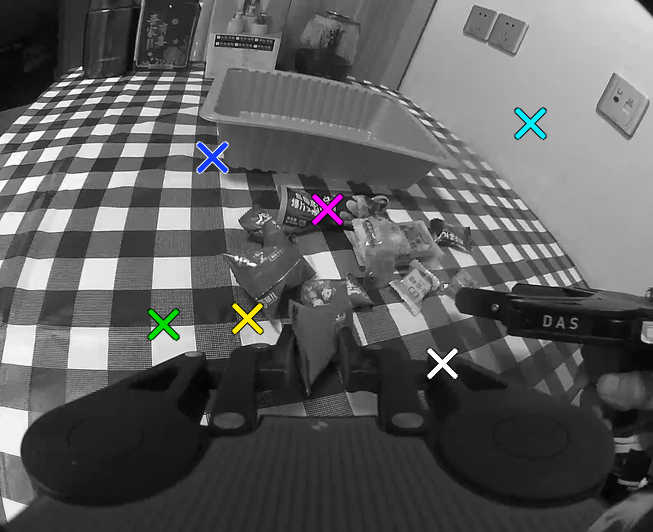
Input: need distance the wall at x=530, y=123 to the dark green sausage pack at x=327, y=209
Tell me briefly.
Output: 49.8 cm
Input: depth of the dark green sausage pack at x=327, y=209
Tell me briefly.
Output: Somewhere near 25.4 cm.
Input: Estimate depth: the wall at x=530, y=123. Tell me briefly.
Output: Maybe 44.1 cm.
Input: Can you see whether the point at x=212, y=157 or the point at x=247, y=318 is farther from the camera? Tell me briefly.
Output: The point at x=212, y=157, by depth.
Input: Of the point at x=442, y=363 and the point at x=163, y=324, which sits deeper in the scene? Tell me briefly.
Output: Looks like the point at x=163, y=324.
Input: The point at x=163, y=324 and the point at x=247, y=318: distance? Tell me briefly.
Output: 5.4 cm
